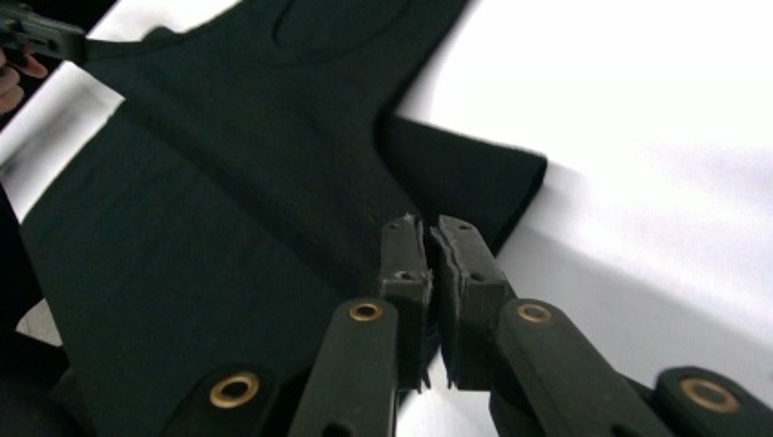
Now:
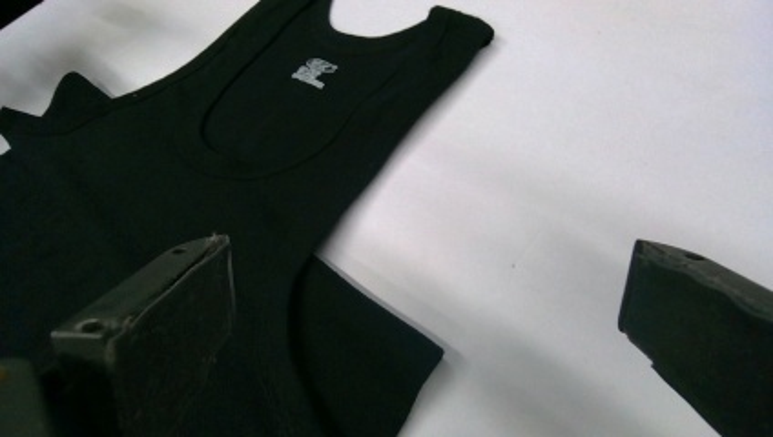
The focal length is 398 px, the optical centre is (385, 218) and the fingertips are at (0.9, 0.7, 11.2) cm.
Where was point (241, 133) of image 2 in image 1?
[311, 29]
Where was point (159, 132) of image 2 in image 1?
[234, 47]
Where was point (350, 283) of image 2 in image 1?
[432, 126]
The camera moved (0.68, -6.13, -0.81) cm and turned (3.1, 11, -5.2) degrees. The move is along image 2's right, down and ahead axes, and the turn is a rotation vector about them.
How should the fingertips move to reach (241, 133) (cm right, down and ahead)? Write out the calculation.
In image 1: (311, 29)
Lens distortion: small
Corrected for the turn = (311, 29) rotated by (-3.1, -11, 5.2) degrees = (248, 36)
Shift in y = 36 - 133 = -97 px
Pixels from centre = 36 - 218 = -182 px
Depth = (focal length * move down - pixels from centre * move ahead) / shift = (398 * (-6.13) - (-182) * (-0.81)) / (-97) = (-2439.74 - 147.42) / (-97) = -2587.16 / (-97) = 26.7 cm
Right of the camera = (x - centre x) * depth / focal length = (241 - 385) * 26.7 / 398 = -9.7 cm
Down from the camera = (y - centre y) * depth / focal length = (133 - 218) * 26.7 / 398 = -5.7 cm
Offset = (right, down, depth) - fingertips = (-9.7, -5.7, 26.7) - (0.9, 0.7, 11.2) = (-10.6, -6.4, 15.5) cm
If I closed now, would that point be between the fingertips? no
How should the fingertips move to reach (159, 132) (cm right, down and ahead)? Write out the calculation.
In image 1: (234, 47)
Lens distortion: small
Corrected for the turn = (234, 47) rotated by (-3.1, -11, 5.2) degrees = (161, 40)
Shift in y = 40 - 132 = -92 px
Pixels from centre = 40 - 218 = -178 px
Depth = (focal length * move down - pixels from centre * move ahead) / shift = (398 * (-6.13) - (-178) * (-0.81)) / (-92) = (-2439.74 - 144.18) / (-92) = -2583.92 / (-92) = 28.1 cm
Right of the camera: about -16.2 cm
Down from the camera: about -6.1 cm
Offset = (right, down, depth) - fingertips = (-16.2, -6.1, 28.1) - (0.9, 0.7, 11.2) = (-17.1, -6.8, 16.9) cm
If I closed now, would that point be between the fingertips? no
